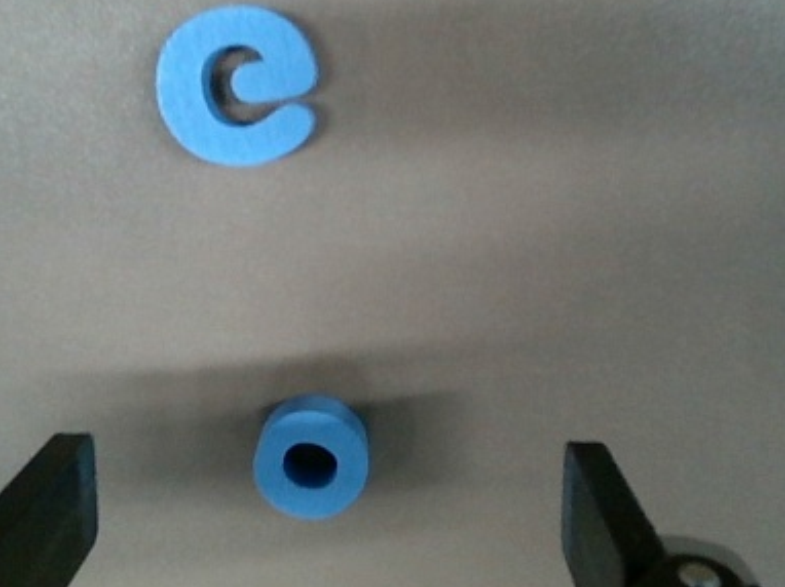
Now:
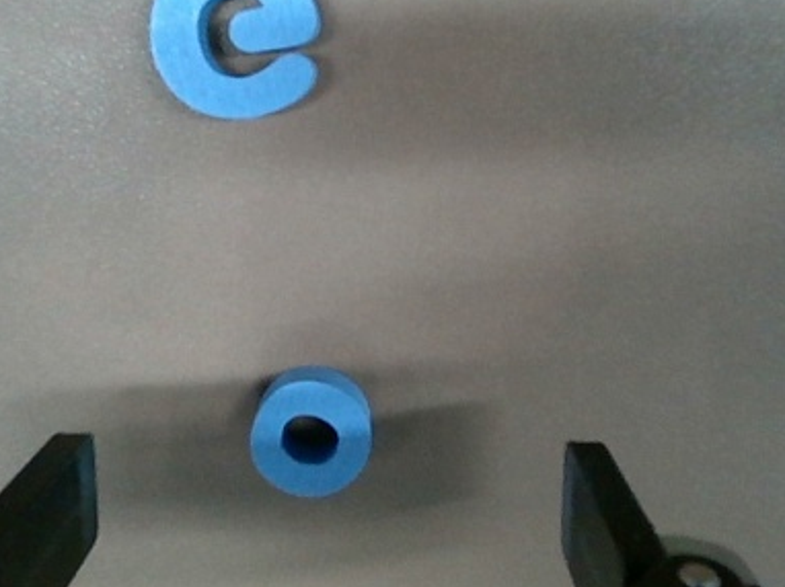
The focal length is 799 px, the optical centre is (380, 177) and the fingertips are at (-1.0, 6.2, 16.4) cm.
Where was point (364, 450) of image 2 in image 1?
[362, 472]
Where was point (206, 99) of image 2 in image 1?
[210, 147]
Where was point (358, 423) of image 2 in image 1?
[356, 450]
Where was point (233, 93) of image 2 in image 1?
[235, 141]
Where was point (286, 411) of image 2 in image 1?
[287, 439]
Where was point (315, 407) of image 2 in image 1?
[315, 436]
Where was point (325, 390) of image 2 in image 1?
[324, 420]
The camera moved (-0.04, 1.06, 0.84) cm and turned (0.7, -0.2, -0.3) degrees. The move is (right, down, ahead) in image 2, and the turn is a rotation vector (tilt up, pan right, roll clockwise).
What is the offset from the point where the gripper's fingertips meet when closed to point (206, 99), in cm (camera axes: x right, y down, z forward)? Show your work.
Same point in image 1: (210, 147)
Lens distortion: small
Without the rotation = (210, 147) rotated by (-0.7, 0.2, 0.3) degrees = (213, 156)
Shift in y = 156 - 99 = 57 px
Pixels from centre = 156 - 177 = -21 px
Depth = (focal length * move down - pixels from centre * move ahead) / shift = (799 * 1.06 - (-21) * 0.84) / 57 = (846.94 - (-17.64)) / 57 = 864.58 / 57 = 15.2 cm
Right of the camera = (x - centre x) * depth / focal length = (206 - 380) * 15.2 / 799 = -3.3 cm
Down from the camera = (y - centre y) * depth / focal length = (99 - 177) * 15.2 / 799 = -1.5 cm
Offset = (right, down, depth) - fingertips = (-3.3, -1.5, 15.2) - (-1.0, 6.2, 16.4) = (-2.3, -7.7, -1.2) cm
Is that point where the fingertips would close? no
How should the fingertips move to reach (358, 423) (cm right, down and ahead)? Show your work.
Same point in image 1: (356, 450)
Lens distortion: small
Without the rotation = (356, 450) rotated by (-0.7, 0.2, 0.3) degrees = (357, 461)
Shift in y = 461 - 423 = 38 px
Pixels from centre = 461 - 177 = 284 px
Depth = (focal length * move down - pixels from centre * move ahead) / shift = (799 * 1.06 - 284 * 0.84) / 38 = (846.94 - 238.56) / 38 = 608.38 / 38 = 16.0 cm
Right of the camera = (x - centre x) * depth / focal length = (358 - 380) * 16.0 / 799 = -0.4 cm
Down from the camera = (y - centre y) * depth / focal length = (423 - 177) * 16.0 / 799 = 4.9 cm
Offset = (right, down, depth) - fingertips = (-0.4, 4.9, 16.0) - (-1.0, 6.2, 16.4) = (0.6, -1.3, -0.4) cm
Is that point where the fingertips would close? maybe
